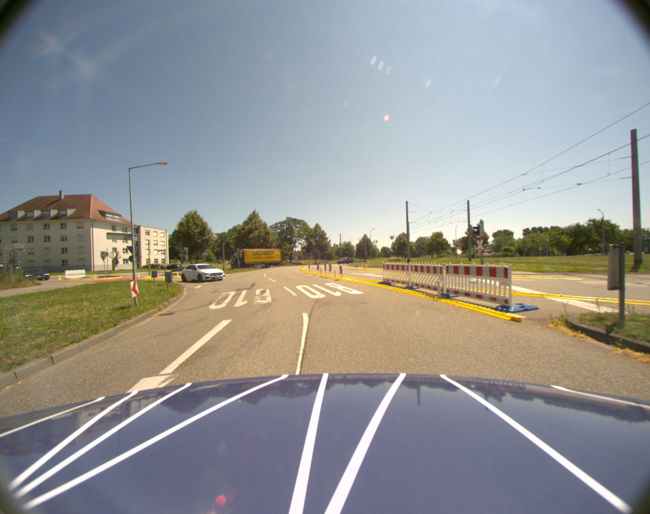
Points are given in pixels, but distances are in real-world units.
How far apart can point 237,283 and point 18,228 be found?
242 feet

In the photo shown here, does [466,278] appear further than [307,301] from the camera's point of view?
No

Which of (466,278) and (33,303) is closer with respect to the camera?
(466,278)

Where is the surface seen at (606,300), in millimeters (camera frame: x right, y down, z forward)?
(8001, 1159, 6510)

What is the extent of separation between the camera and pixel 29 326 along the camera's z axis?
20.3 ft

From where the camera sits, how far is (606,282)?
9.34m

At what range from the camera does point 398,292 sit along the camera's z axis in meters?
8.93

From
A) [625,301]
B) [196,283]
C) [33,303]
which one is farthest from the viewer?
[196,283]

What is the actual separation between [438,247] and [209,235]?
63.9 meters

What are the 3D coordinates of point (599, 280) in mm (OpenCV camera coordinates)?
(11998, 899, 10014)

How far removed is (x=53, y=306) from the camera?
8.88 meters

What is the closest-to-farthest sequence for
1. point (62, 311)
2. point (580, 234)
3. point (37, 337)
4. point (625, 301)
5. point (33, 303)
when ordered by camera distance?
point (37, 337) < point (625, 301) < point (62, 311) < point (33, 303) < point (580, 234)

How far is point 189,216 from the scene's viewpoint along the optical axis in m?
44.6

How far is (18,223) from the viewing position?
170ft

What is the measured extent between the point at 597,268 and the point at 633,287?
338 inches

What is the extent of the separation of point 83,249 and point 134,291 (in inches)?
2316

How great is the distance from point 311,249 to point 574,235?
7895cm

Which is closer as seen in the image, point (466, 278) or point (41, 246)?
point (466, 278)

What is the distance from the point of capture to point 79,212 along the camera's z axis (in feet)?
168

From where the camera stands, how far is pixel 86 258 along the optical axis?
51.0 meters

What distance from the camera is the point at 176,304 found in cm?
916

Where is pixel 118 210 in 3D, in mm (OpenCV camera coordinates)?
(-52365, -12363, 57600)

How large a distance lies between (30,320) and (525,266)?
2665 cm
